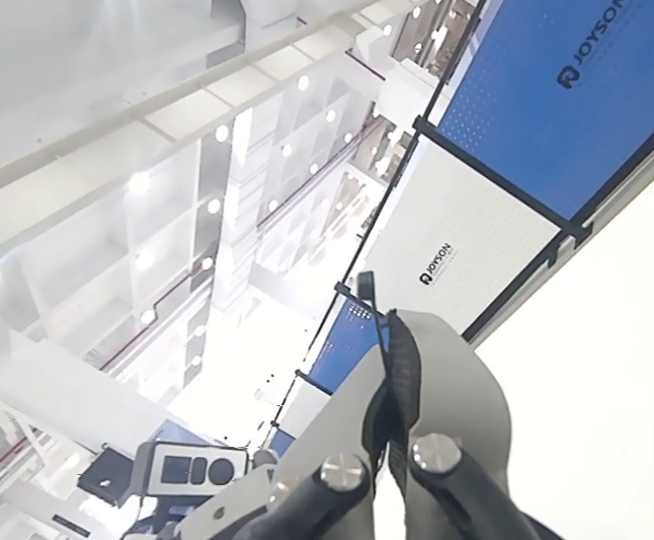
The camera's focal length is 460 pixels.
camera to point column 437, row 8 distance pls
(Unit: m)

6.291

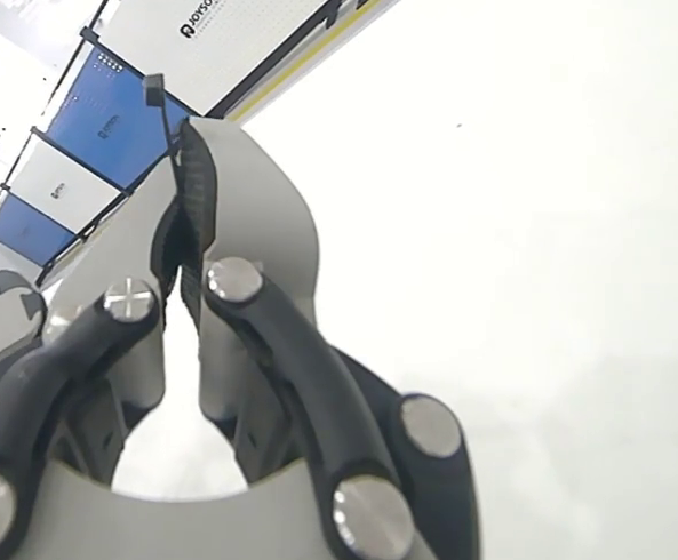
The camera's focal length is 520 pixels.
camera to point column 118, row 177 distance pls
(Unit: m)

2.926

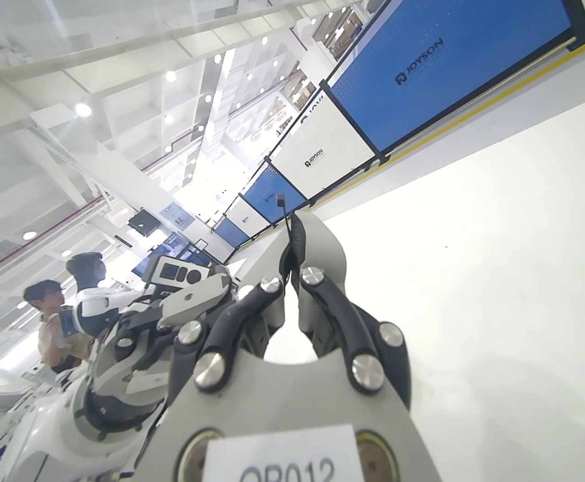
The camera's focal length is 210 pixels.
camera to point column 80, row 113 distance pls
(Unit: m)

2.704

